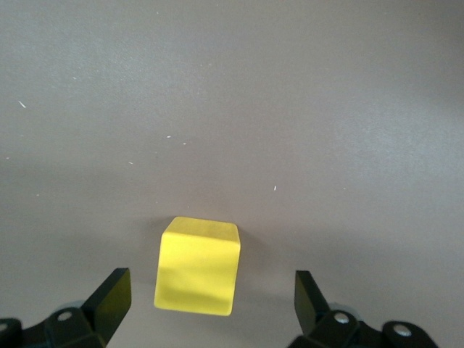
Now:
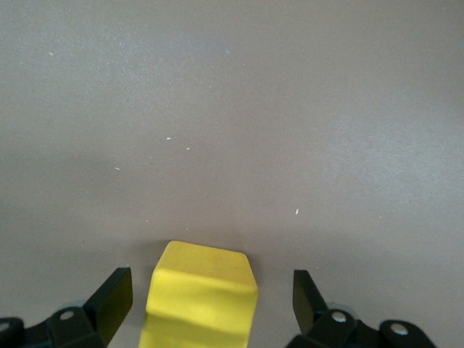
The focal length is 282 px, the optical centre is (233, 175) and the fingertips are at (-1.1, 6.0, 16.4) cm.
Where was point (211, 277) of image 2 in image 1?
[204, 236]
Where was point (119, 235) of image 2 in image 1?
[136, 214]
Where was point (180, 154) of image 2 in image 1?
[178, 149]
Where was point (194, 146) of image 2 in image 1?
[189, 141]
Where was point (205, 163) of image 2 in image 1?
[199, 154]
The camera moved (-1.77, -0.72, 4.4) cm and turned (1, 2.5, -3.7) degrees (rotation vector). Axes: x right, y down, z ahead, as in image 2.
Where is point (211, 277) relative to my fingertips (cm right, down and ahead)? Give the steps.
Match in image 1: (204, 236)
Lens distortion: small
Without the rotation = (204, 236) rotated by (-1, -2.5, 3.7) degrees = (187, 239)
Disparity in y = 239 − 277 = -38 px
Pixels from centre = 239 − 175 = 64 px
Depth = (focal length × move down − pixels from centre × move ahead) ÷ disparity = (282 × (-0.72) − 64 × 4.4) ÷ (-38) = (-203.04 − 281.6) ÷ (-38) = -484.64 ÷ (-38) = 12.8 cm
Right of the camera = (x − centre x) × depth ÷ focal length = (211 − 233) × 12.8 ÷ 282 = -1.0 cm
Down from the camera = (y − centre y) × depth ÷ focal length = (277 − 175) × 12.8 ÷ 282 = 4.6 cm
From the fingertips = (right, down, depth) − fingertips = (-1.0, 4.6, 12.8) − (-1.1, 6.0, 16.4) = (0.1, -1.4, -3.6) cm
Between the fingers? maybe
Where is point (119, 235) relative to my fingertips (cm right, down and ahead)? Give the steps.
Match in image 1: (136, 214)
Lens distortion: small
Without the rotation = (136, 214) rotated by (-1, -2.5, 3.7) degrees = (119, 213)
Disparity in y = 213 − 235 = -22 px
Pixels from centre = 213 − 175 = 38 px
Depth = (focal length × move down − pixels from centre × move ahead) ÷ disparity = (282 × (-0.72) − 38 × 4.4) ÷ (-22) = (-203.04 − 167.2) ÷ (-22) = -370.24 ÷ (-22) = 16.8 cm
Right of the camera = (x − centre x) × depth ÷ focal length = (119 − 233) × 16.8 ÷ 282 = -6.8 cm
Down from the camera = (y − centre y) × depth ÷ focal length = (235 − 175) × 16.8 ÷ 282 = 3.6 cm
From the fingertips = (right, down, depth) − fingertips = (-6.8, 3.6, 16.8) − (-1.1, 6.0, 16.4) = (-5.7, -2.4, 0.4) cm
Between the fingers? no
